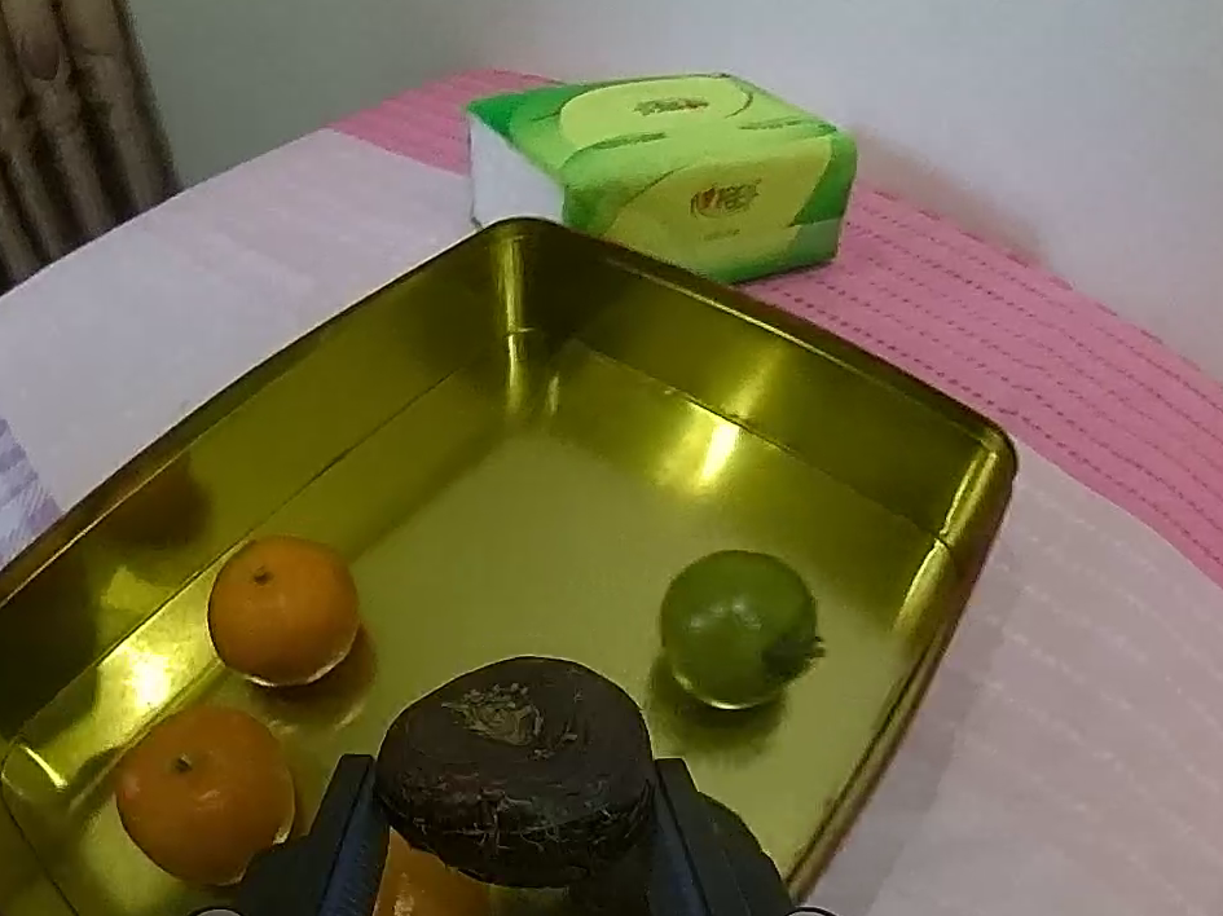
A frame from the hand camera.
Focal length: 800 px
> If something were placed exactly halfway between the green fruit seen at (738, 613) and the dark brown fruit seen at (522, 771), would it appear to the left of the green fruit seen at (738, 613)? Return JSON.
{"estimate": "yes"}
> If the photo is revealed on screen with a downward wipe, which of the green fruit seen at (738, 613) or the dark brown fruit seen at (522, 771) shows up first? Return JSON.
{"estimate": "the green fruit"}
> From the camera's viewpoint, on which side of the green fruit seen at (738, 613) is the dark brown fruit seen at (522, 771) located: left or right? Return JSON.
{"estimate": "left"}
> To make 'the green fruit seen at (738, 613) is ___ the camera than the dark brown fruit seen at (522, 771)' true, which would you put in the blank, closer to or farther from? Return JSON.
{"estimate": "farther from"}
